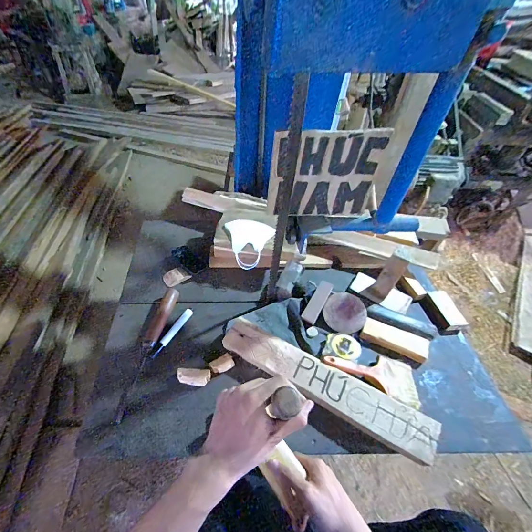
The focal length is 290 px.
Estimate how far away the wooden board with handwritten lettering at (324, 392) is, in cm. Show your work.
Opposite edges: (224, 334), (437, 447)
True size parallel to the image plane ≈ 45.3 cm
Size in the image = sqrt((437 - 224)^2 + (447 - 334)^2) = 241 px
Distance from the camera = focal length * true size / size in the image = 290 * 45.3 / 241 = 54.5 cm
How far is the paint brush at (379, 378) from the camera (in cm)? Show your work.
Opposite edges: (323, 356), (420, 405)
True size parallel to the image plane ≈ 21.3 cm
Size in the image = sqrt((420 - 323)^2 + (405 - 356)^2) = 109 px
Distance from the camera = focal length * true size / size in the image = 290 * 21.3 / 109 = 56.7 cm
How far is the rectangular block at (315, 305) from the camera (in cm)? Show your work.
Opposite edges: (328, 282), (306, 322)
True size parallel to the image plane ≈ 10.2 cm
Size in the image = sqrt((328 - 306)^2 + (322 - 282)^2) = 46 px
Distance from the camera = focal length * true size / size in the image = 290 * 10.2 / 46 = 64.3 cm
